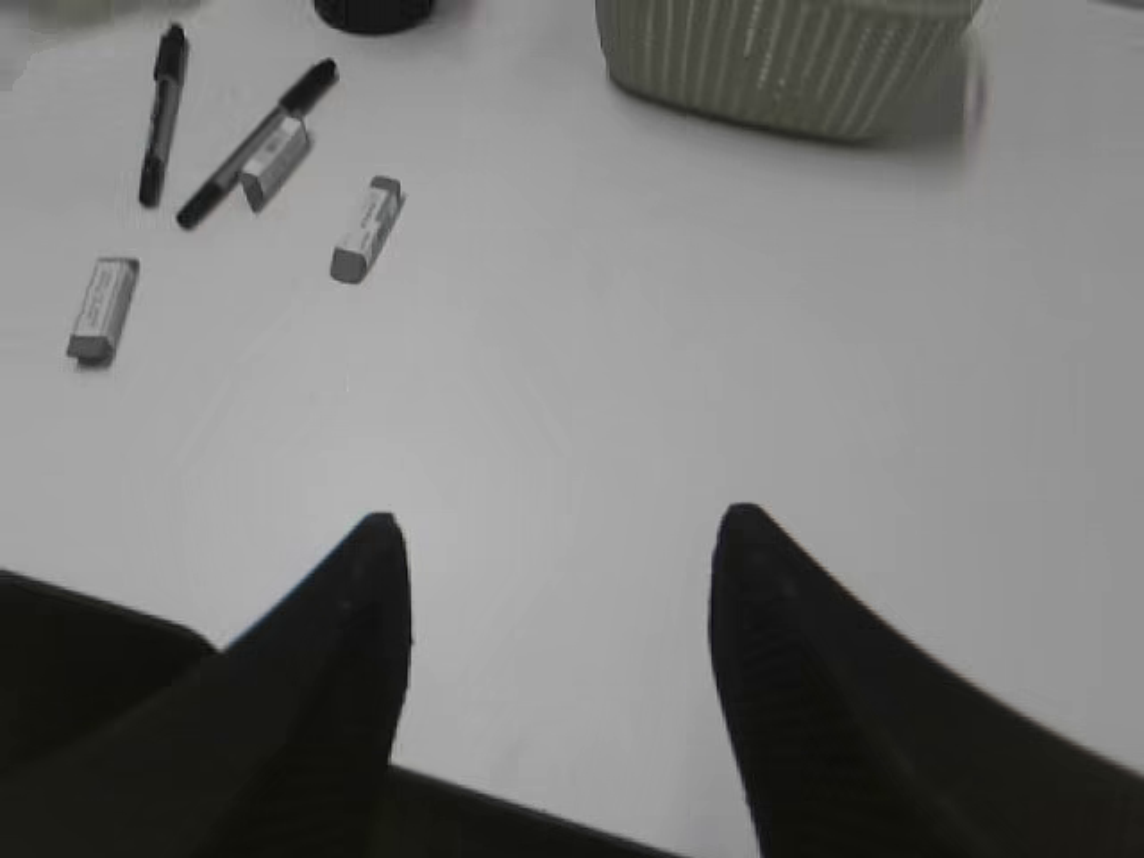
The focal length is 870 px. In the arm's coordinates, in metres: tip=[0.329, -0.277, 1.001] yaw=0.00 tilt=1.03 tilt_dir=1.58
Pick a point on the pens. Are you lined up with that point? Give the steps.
Pens: pixel (159, 111)
Going straight down, the gripper lands at: (567, 829)
Offset right in the picture ~ -0.206 m
Offset up in the picture ~ 0.335 m
Picture right, in the arm's axes = (cos(yaw), sin(yaw)) = (cos(0.00), sin(0.00)) = (1.000, 0.000)
Picture up, in the arm's axes = (-sin(yaw), cos(yaw)) = (0.000, 1.000)
Move = offset right * picture right + offset up * picture up = -0.206 * (1.000, 0.000) + 0.335 * (0.000, 1.000) = (-0.206, 0.335) m
Goal = tip + move = (0.329, -0.277) + (-0.206, 0.335) = (0.123, 0.058) m
Length of the move = sqrt((-0.206)**2 + 0.335**2) = 0.393 m
Lined up (within 0.02 m)? 0.393 >= 0.02, so no
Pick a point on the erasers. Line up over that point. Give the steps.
Erasers: pixel (367, 231)
Going straight down, the gripper lands at: (567, 829)
Offset right in the picture ~ -0.091 m
Offset up in the picture ~ 0.253 m
Picture right, in the arm's axes = (cos(yaw), sin(yaw)) = (cos(0.00), sin(0.00)) = (1.000, 0.000)
Picture up, in the arm's axes = (-sin(yaw), cos(yaw)) = (0.000, 1.000)
Move = offset right * picture right + offset up * picture up = -0.091 * (1.000, 0.000) + 0.253 * (0.000, 1.000) = (-0.091, 0.253) m
Goal = tip + move = (0.329, -0.277) + (-0.091, 0.253) = (0.238, -0.024) m
Length of the move = sqrt((-0.091)**2 + 0.253**2) = 0.269 m
Lined up before the move (within 0.02 m)? 0.269 >= 0.02, so no
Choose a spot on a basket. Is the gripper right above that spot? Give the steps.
Basket: pixel (789, 61)
Going straight down, the gripper lands at: (567, 829)
Offset right in the picture ~ 0.114 m
Offset up in the picture ~ 0.336 m
Picture right, in the arm's axes = (cos(yaw), sin(yaw)) = (cos(0.00), sin(0.00)) = (1.000, 0.000)
Picture up, in the arm's axes = (-sin(yaw), cos(yaw)) = (0.000, 1.000)
Move = offset right * picture right + offset up * picture up = 0.114 * (1.000, 0.000) + 0.336 * (0.000, 1.000) = (0.114, 0.336) m
Goal = tip + move = (0.329, -0.277) + (0.114, 0.336) = (0.443, 0.059) m
Length of the move = sqrt(0.114**2 + 0.336**2) = 0.355 m
Lined up (within 0.02 m)? 0.355 >= 0.02, so no
